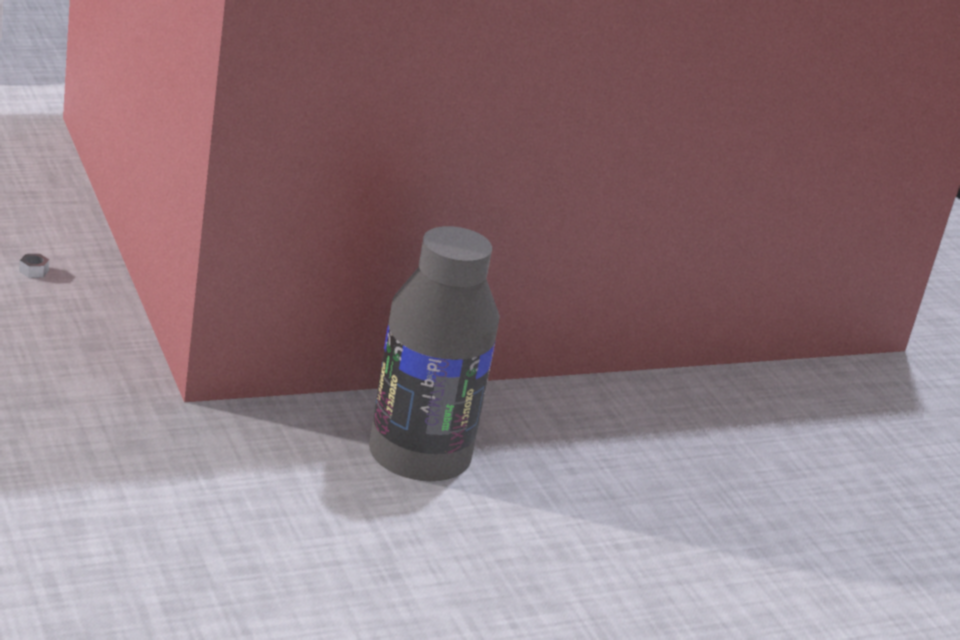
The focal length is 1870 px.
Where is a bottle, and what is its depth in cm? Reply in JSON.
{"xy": [436, 360], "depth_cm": 80.9}
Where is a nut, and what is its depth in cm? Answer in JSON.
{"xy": [34, 265], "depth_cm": 93.4}
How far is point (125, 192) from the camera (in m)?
0.954
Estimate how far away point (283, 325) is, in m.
0.861
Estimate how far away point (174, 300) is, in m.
0.870
